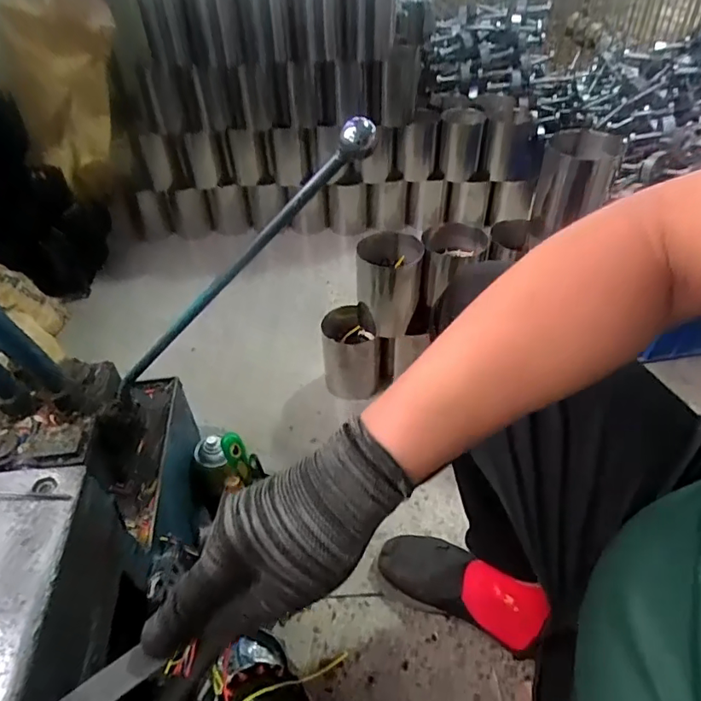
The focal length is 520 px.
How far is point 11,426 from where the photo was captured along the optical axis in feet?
1.95

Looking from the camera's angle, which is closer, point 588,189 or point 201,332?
point 588,189

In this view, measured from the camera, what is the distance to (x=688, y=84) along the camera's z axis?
1.29 meters

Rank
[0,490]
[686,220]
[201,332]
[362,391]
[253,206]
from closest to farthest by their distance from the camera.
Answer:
[686,220]
[0,490]
[362,391]
[201,332]
[253,206]

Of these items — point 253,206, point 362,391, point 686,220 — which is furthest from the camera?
point 253,206

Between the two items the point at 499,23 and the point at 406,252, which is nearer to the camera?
the point at 406,252

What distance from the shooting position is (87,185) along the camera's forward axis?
1.77m

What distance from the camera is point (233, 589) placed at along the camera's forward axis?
29.8cm

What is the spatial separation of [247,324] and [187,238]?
0.48 metres

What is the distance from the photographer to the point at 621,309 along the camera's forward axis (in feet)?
1.03

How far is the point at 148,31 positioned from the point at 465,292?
1142 millimetres

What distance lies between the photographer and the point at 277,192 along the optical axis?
1519 mm

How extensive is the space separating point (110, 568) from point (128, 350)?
91.1 cm

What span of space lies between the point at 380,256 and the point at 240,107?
27.35 inches

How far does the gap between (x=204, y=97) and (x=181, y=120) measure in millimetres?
95

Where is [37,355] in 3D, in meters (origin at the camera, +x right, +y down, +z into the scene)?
(-0.335, 0.005, 0.556)

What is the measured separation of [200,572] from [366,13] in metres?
1.26

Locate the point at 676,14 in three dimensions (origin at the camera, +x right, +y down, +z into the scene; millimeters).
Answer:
(1324, -1362, 2104)

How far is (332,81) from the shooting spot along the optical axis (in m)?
1.27

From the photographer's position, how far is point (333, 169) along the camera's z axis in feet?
1.34

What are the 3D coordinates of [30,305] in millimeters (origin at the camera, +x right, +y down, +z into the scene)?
(-736, -103, 1190)

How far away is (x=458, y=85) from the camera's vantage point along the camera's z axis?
1.63 m

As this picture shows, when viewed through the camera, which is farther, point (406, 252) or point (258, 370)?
point (258, 370)
